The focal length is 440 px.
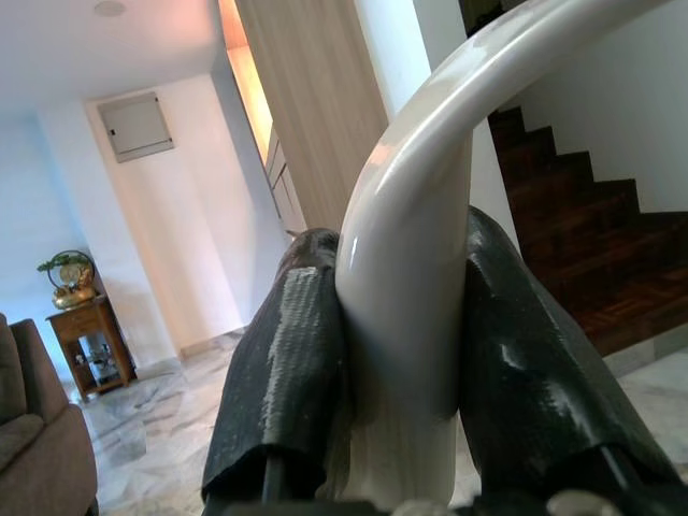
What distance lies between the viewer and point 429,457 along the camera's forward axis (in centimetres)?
7.9

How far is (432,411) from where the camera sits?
0.072 m

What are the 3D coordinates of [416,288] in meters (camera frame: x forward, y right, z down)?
(0.062, 0.010, 0.005)

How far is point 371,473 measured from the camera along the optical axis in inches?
3.19

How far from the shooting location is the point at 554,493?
8.0 cm

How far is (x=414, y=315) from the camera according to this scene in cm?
6.4

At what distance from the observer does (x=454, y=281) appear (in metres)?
0.063

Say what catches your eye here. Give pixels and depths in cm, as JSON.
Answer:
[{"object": "dustpan grip", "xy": [414, 291], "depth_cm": 6.3}]

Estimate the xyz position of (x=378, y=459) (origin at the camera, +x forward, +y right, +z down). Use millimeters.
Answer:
(79, 6, 38)

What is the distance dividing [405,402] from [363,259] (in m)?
0.026

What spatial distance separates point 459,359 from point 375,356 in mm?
13

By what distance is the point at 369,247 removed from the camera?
6.2 centimetres

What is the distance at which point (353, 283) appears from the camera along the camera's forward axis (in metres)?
0.065
